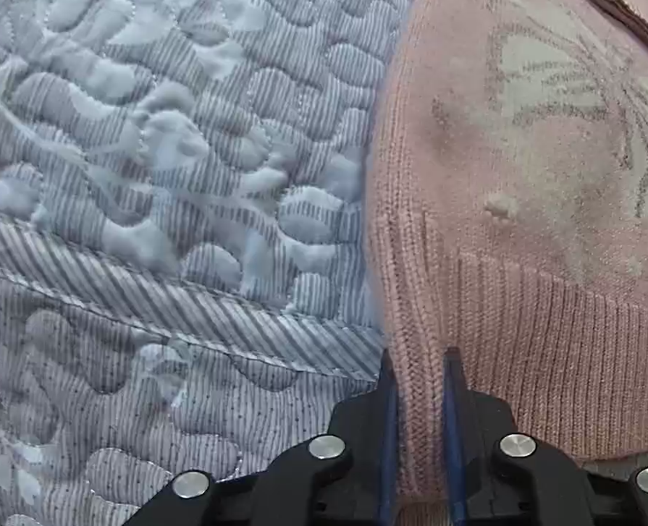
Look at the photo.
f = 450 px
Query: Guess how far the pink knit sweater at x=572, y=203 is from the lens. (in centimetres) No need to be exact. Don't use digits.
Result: seventeen centimetres
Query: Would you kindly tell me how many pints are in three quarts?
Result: There are six pints in three quarts.
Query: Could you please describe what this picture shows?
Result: A black two-fingered gripper is positioned around the ribbed edge of a pink knitted garment, which lies on a quilted, patterned cloth.
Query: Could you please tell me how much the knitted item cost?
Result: I'm sorry, but its price can't be told from the photo.
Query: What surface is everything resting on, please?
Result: A blue-grey quilted bedspread.
